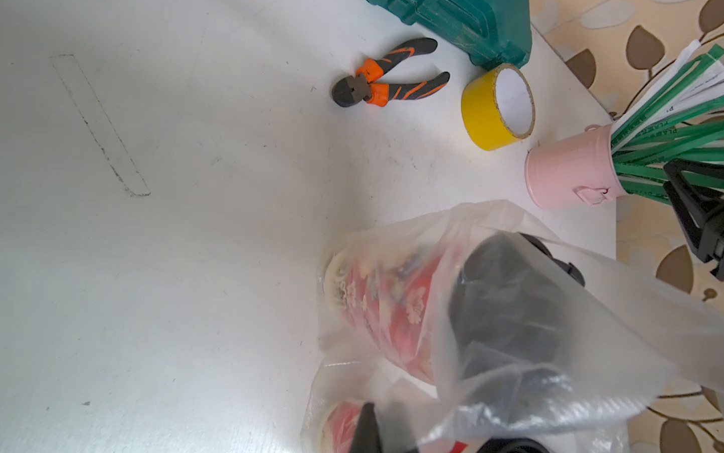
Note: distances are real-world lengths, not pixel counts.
* **range the spot at <463, 149> to the spot at <182, 16>:** 308 mm.
* **camera depth of the spot at <182, 16>:** 260 mm.
* **estimated depth of the spot at <38, 227>:** 206 mm.
* **the spot at <717, 442> distance from the spot at <262, 33>:** 840 mm.
* **the spot at <262, 33> range from camera:** 291 mm.
* **direct distance the spot at <603, 28>–the spot at <245, 109>:** 619 mm.
